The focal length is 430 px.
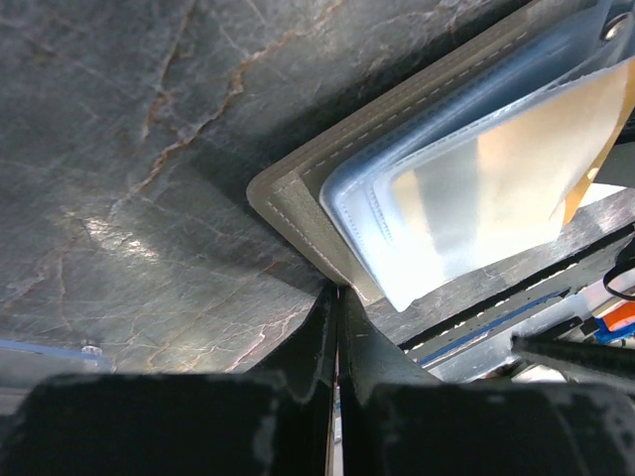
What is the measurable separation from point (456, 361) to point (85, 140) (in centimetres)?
41.2

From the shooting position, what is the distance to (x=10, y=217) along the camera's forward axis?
0.231 ft

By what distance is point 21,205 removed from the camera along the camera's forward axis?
0.227 feet

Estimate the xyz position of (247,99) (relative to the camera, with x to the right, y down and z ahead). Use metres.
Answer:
(-0.011, -0.022, 0.069)

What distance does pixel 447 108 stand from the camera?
0.267 feet

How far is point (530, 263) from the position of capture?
0.238 m

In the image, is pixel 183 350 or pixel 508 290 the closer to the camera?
pixel 183 350

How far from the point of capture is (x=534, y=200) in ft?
0.375

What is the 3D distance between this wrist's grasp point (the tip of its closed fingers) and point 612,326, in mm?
752

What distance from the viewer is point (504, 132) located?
85 millimetres

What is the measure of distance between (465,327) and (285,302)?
8.53 inches

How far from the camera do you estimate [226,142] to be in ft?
0.245

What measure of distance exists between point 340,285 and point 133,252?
2.63 inches

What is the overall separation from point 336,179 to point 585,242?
230 millimetres

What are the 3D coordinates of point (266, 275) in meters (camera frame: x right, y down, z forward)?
(-0.014, 0.010, 0.121)

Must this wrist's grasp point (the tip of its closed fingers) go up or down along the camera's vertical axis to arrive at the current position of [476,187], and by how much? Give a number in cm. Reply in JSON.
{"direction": "up", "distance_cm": 3.1}

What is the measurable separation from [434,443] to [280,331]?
0.136 metres

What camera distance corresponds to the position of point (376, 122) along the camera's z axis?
0.081 meters

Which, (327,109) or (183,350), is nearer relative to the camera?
(327,109)

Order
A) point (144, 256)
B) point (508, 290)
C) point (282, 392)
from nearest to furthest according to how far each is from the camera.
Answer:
point (282, 392) < point (144, 256) < point (508, 290)

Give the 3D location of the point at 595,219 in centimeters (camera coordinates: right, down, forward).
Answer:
(14.7, -1.0, 21.6)

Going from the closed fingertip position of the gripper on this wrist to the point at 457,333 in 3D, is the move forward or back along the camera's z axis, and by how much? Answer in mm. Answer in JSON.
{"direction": "forward", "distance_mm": 169}

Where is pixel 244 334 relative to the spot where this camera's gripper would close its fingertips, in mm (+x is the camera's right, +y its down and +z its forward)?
(-32, 15, 2)

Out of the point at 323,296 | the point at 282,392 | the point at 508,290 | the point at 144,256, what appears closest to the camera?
the point at 282,392

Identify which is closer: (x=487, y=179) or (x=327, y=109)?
(x=327, y=109)

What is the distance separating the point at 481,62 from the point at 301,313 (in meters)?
0.105

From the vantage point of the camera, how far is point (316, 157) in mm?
83
